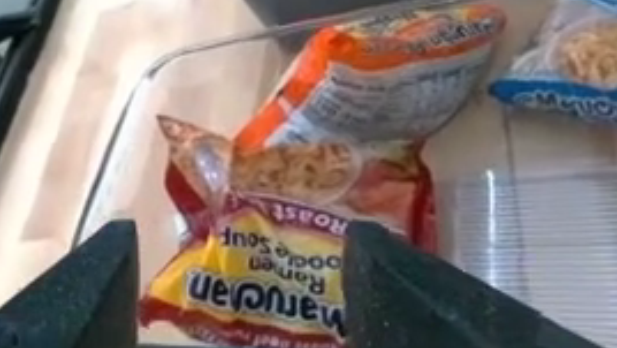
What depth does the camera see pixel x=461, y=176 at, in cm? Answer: 38.1 centimeters or so.
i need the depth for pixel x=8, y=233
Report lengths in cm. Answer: Roughly 47.8 centimeters.
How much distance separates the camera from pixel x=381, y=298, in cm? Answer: I'd say 9.3 centimeters.
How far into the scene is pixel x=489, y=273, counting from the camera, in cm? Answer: Around 34.8 centimeters.
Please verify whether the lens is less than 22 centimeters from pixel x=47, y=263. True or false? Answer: false
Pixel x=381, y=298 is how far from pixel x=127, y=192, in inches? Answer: That's roughly 10.3 inches.
